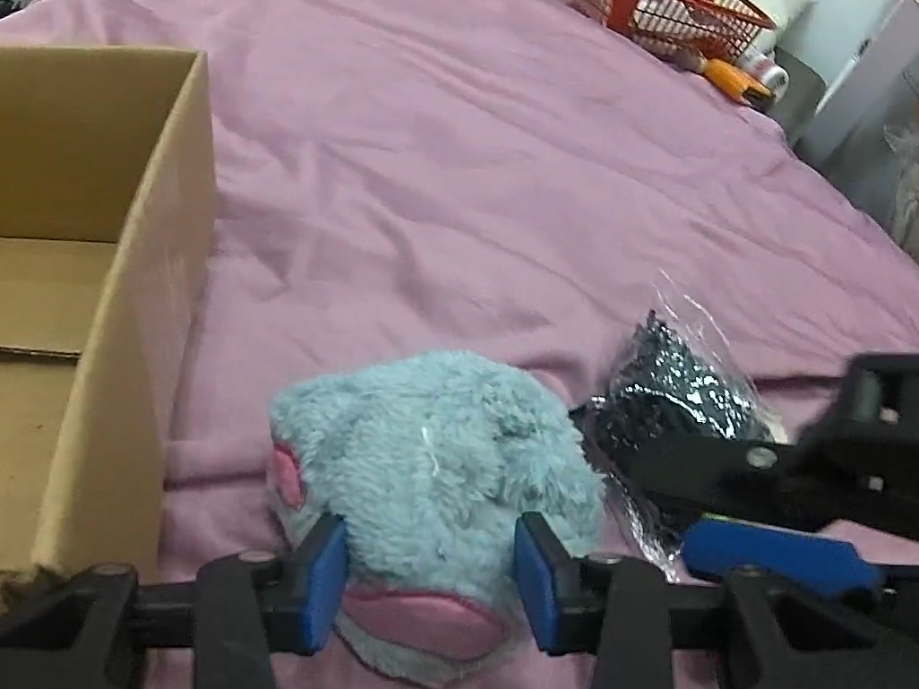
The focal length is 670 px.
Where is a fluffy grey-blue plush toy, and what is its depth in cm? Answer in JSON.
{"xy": [431, 452], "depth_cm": 14.7}
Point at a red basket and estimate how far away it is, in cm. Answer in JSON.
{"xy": [709, 20], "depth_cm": 55.5}
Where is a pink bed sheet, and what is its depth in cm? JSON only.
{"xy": [445, 161], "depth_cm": 34.4}
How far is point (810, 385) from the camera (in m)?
0.31
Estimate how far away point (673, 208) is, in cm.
36.7
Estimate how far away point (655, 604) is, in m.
0.08
